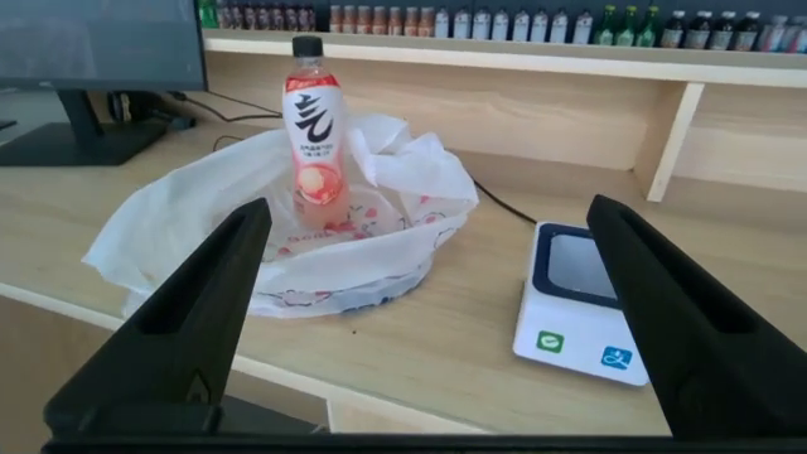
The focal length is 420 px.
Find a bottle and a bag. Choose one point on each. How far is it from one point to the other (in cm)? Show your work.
Bottle: at (315, 115), depth ≈ 42.1 cm
Bag: at (334, 270), depth ≈ 36.0 cm
Difference in the image plane ≈ 15.4 cm
Depth difference = 42.1 - 36.0 = 6.1 cm
Straight-line distance = sqrt(difference in the image plane^2 + depth difference^2) = sqrt(15.4^2 + 6.1^2) = 16.6 cm
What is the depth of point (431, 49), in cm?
56.1
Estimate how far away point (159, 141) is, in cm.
74.5
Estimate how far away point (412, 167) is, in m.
0.449
